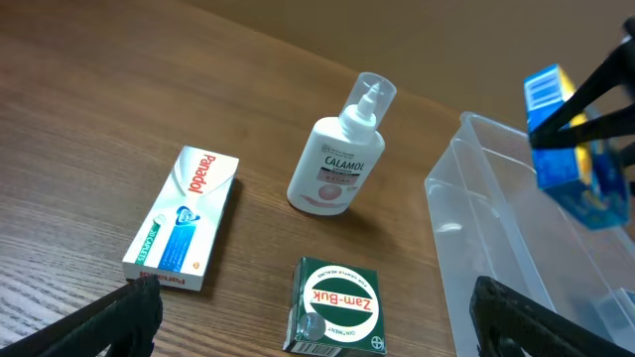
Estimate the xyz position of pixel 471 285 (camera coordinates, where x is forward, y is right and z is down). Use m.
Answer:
(0.263, 0.126, 0.087)

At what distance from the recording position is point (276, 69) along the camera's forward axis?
1.617 ft

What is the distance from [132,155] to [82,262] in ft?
0.36

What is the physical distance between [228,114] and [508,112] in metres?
0.51

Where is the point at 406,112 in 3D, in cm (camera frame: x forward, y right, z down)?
(53.4, 14.6, -11.1)

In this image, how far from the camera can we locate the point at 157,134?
32.0 centimetres

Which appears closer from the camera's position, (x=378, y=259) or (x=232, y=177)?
(x=232, y=177)

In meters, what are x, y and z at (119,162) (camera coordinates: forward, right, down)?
(0.282, -0.175, -0.015)

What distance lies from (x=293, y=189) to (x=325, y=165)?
52mm

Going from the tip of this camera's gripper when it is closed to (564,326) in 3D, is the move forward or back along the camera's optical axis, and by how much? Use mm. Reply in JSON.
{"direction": "back", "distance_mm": 31}

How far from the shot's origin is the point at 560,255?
0.33 meters

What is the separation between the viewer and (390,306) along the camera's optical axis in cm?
26.7

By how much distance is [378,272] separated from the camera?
0.949 ft

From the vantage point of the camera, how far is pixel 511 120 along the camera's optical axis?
0.60m

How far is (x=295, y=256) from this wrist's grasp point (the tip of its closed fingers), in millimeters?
181

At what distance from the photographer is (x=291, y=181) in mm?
305

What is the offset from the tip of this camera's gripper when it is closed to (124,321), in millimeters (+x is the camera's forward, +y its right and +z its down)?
(-18, -46, 1)

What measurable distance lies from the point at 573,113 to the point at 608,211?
0.07m

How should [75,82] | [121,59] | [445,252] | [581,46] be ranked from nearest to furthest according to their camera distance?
[445,252], [75,82], [121,59], [581,46]

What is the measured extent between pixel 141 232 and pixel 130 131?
14.0cm

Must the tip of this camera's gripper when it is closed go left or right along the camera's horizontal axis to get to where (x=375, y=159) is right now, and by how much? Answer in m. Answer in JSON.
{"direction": "right", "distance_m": 0.049}

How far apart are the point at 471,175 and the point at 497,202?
49mm

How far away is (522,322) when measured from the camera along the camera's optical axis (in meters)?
0.07

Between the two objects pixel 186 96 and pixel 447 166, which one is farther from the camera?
pixel 186 96

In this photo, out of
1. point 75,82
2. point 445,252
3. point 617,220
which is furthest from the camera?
point 75,82

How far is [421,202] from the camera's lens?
0.38 meters

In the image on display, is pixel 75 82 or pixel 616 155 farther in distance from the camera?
pixel 75 82
